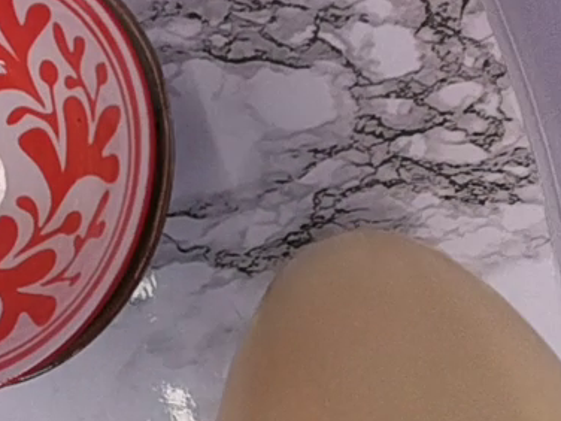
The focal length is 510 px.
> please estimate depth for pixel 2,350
Pixel 2,350 sits about 10 cm away.
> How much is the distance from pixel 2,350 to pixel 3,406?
That's roughly 9 cm.
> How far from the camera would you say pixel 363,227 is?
About 19 cm.
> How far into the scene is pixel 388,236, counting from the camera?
Maybe 19 cm.
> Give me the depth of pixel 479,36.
Depth: 20 cm.
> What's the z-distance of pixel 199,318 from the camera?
Looks like 18 cm.
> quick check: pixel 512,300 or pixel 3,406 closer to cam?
Pixel 3,406 sits closer.
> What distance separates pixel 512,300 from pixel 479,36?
About 11 cm, straight-line.
